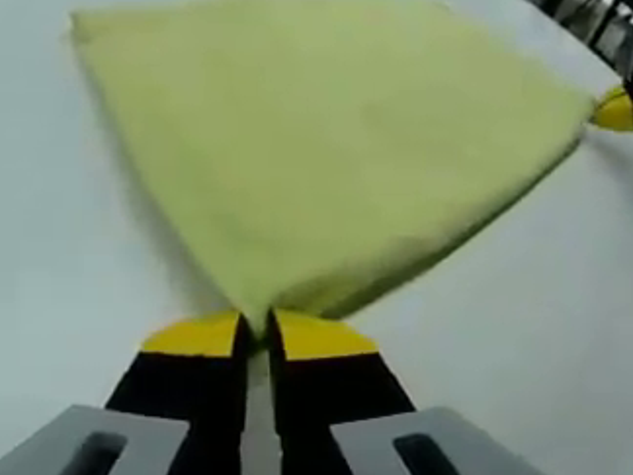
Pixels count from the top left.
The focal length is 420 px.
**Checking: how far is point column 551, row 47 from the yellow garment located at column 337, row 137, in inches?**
17.5 inches.

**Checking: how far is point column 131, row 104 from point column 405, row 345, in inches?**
6.2 inches.

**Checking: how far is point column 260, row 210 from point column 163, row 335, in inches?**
2.6 inches.

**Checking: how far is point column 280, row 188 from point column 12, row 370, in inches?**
4.7 inches.

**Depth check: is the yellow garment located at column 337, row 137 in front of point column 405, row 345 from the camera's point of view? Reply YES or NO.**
NO.

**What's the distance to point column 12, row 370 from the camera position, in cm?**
10.1 centimeters.

